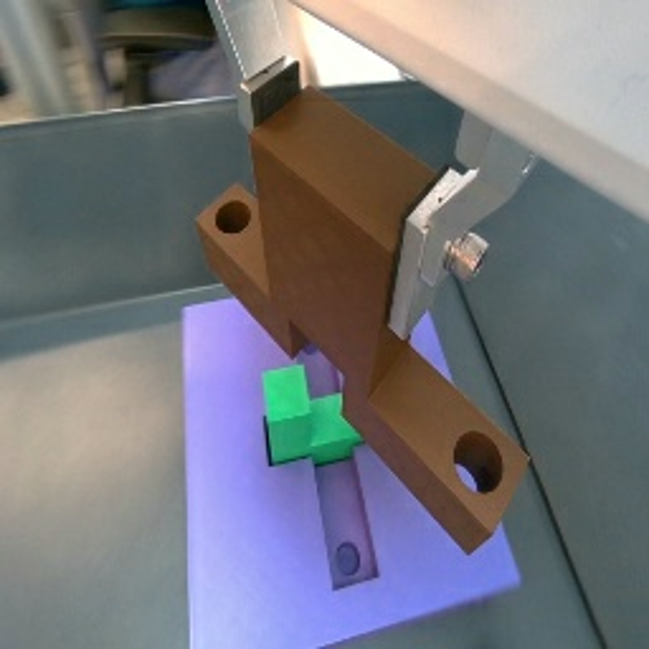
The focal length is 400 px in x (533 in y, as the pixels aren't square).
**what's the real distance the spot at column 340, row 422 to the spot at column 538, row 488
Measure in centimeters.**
My estimate is 19.9cm.

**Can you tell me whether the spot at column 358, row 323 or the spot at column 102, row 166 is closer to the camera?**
Going with the spot at column 358, row 323.

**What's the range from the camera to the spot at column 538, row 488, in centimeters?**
Somewhere near 36.3cm.

